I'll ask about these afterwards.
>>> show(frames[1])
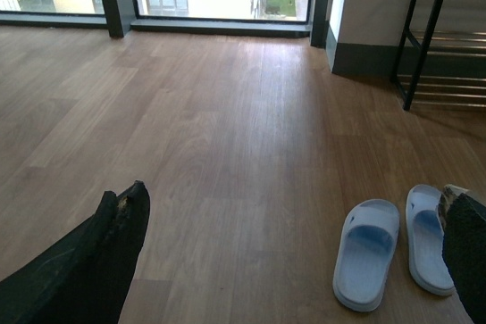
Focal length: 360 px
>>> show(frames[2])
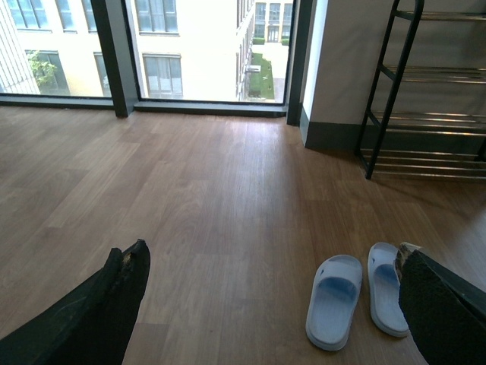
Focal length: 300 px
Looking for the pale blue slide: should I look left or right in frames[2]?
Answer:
Right
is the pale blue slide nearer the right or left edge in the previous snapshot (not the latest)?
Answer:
Right
